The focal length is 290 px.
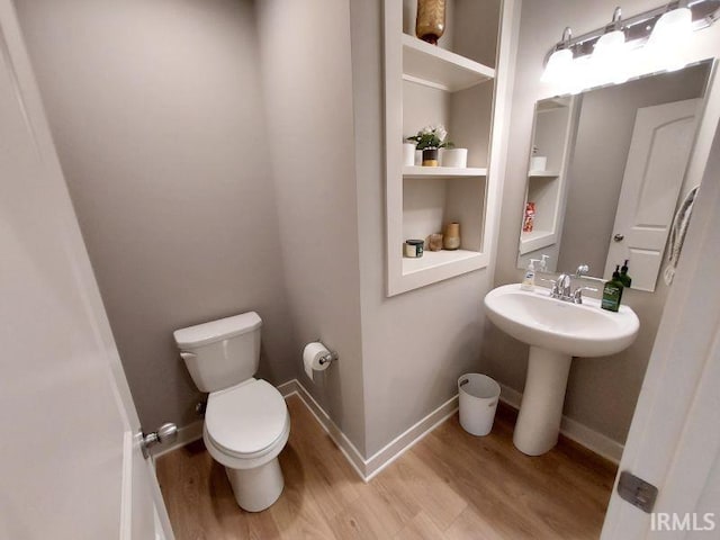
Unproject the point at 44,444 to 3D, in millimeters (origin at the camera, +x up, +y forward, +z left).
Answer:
(-165, 273, 297)

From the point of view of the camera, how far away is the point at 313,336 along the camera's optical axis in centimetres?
169

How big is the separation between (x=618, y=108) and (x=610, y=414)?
1484mm

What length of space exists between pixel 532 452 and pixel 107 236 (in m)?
2.40

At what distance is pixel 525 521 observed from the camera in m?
1.27

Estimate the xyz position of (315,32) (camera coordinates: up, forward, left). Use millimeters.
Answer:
(920, 1120, 172)

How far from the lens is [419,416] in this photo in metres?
1.67

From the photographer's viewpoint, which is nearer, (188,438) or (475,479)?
(475,479)

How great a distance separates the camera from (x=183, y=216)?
59.1 inches

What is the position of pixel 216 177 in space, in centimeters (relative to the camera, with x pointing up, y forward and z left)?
(50, 155, 77)

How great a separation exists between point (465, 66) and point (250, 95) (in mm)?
1107

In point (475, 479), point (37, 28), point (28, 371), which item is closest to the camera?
point (28, 371)

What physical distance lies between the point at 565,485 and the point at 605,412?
43 centimetres

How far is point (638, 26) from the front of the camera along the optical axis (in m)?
1.16

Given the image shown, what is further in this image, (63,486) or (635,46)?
(635,46)

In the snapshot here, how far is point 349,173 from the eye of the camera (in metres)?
1.10

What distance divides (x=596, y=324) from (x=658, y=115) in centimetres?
89

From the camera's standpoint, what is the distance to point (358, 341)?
129 cm

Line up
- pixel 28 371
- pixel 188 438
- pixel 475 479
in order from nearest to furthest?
1. pixel 28 371
2. pixel 475 479
3. pixel 188 438

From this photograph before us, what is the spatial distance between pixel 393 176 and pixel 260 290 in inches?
44.4

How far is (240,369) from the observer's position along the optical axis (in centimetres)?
162

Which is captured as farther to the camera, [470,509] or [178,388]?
[178,388]

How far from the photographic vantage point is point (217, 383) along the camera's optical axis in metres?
1.57
